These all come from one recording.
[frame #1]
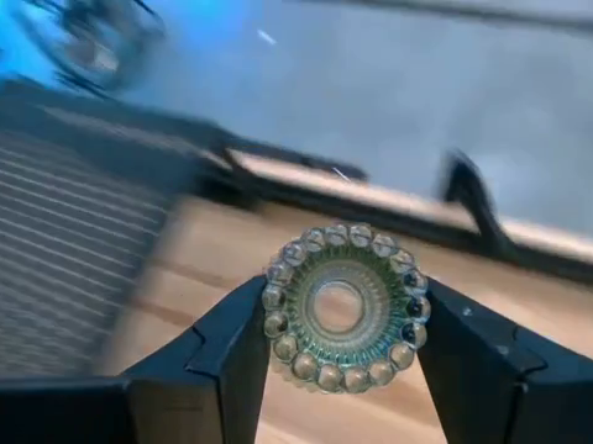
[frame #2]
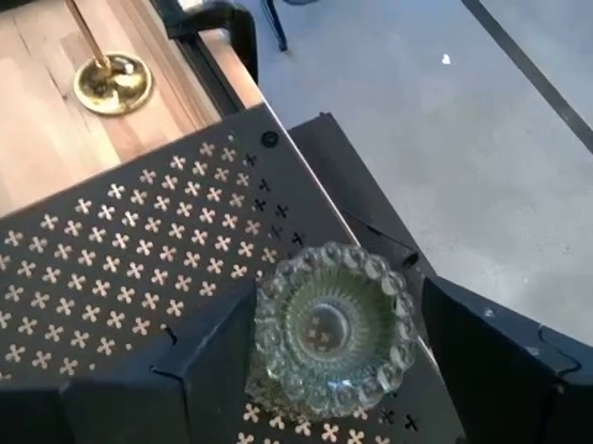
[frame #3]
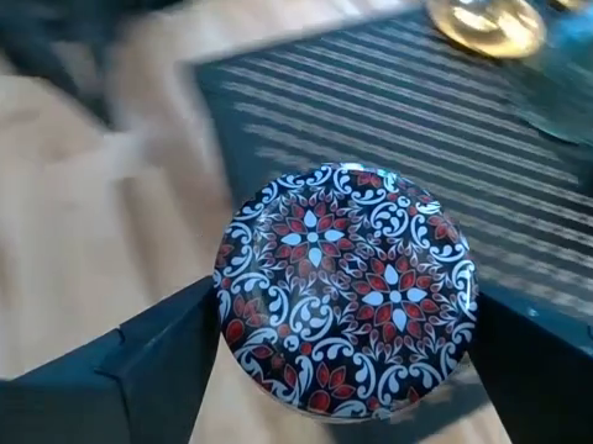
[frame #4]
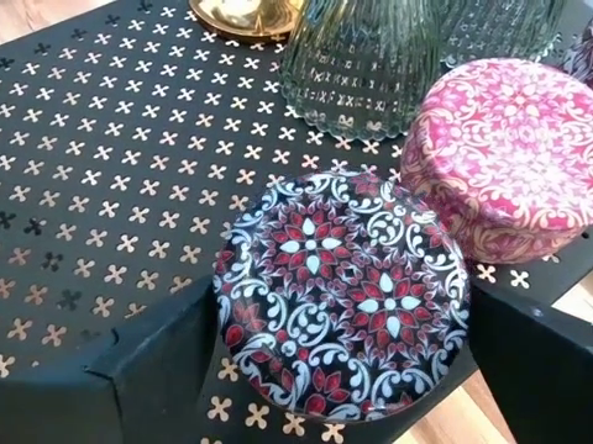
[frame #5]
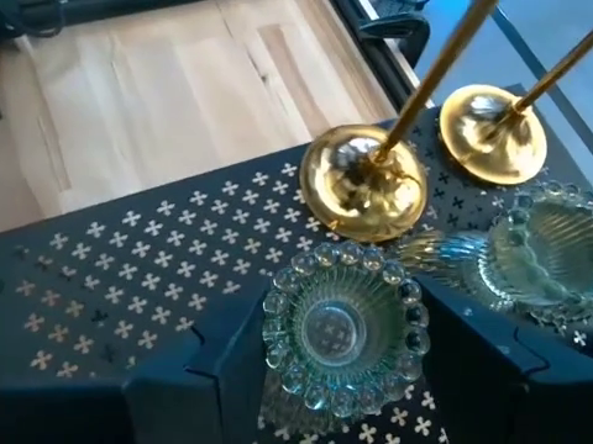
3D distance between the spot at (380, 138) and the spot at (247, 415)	16.4 cm
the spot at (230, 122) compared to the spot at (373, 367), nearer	the spot at (373, 367)
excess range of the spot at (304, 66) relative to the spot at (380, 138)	20.1 cm
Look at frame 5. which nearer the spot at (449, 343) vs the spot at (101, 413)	the spot at (101, 413)
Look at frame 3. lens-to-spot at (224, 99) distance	21.7 cm
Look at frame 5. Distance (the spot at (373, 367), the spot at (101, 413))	6.4 cm
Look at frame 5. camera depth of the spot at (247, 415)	7.8 cm
